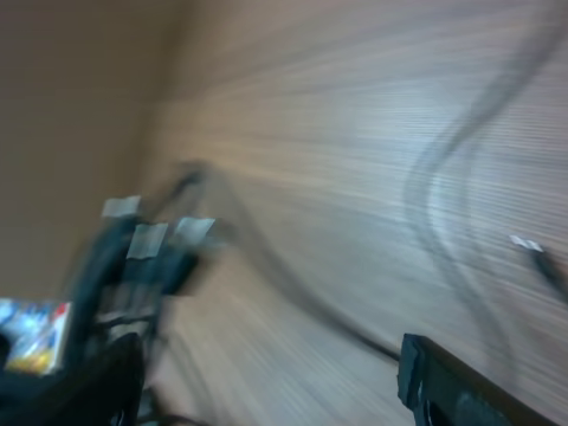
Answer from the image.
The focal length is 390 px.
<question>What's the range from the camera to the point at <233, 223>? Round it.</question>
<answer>approx. 48 cm</answer>
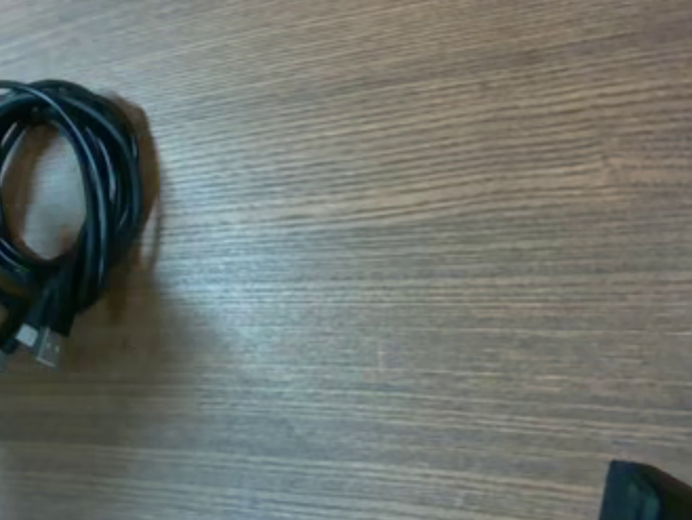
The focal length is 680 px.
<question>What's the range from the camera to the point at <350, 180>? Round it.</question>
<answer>approx. 25 cm</answer>
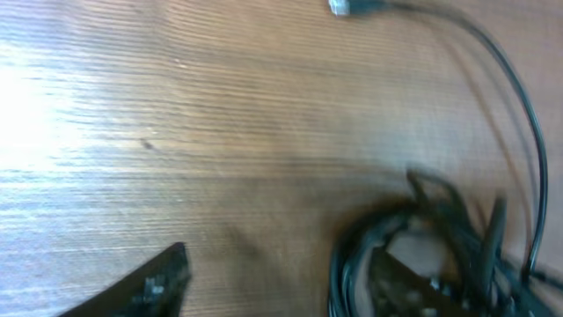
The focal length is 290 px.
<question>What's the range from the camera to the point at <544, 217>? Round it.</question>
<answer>approx. 19 cm</answer>
